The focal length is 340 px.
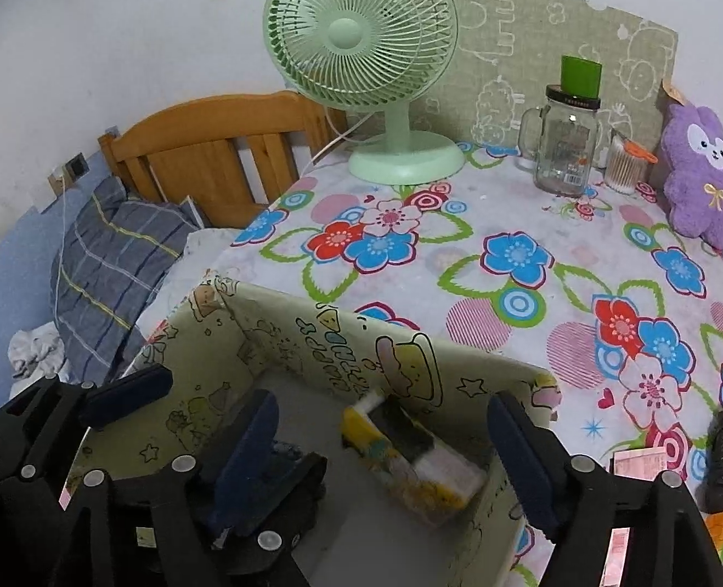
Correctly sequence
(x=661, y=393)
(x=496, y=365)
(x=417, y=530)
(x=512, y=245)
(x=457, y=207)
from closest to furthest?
(x=496, y=365) < (x=417, y=530) < (x=661, y=393) < (x=512, y=245) < (x=457, y=207)

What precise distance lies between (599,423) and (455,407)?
0.127 m

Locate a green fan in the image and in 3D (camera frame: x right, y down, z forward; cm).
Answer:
[362,41], at (-0.3, -24.7, 26.4)

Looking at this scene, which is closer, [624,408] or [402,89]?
[624,408]

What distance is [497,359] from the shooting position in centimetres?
12.5

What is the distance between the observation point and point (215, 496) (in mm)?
62

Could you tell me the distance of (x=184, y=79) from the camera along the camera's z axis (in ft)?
1.985

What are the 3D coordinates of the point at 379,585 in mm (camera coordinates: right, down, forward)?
(7, 157, 132)

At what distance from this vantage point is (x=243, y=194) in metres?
0.788

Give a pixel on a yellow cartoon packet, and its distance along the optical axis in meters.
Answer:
[412,457], 0.137 meters

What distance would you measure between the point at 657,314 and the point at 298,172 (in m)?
0.694

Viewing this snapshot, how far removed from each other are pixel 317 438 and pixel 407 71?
34.5 centimetres

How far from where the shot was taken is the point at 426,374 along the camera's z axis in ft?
0.476

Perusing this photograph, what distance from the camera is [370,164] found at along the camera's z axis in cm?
44.4

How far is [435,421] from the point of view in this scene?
167mm

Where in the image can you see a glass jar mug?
(565, 146)

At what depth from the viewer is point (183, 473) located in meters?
0.064

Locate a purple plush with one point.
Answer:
[700, 166]

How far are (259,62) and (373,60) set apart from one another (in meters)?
0.393

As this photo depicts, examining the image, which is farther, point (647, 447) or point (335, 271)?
point (335, 271)

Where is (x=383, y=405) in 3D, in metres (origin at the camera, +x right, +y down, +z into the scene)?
(0.011, 0.055, 0.160)
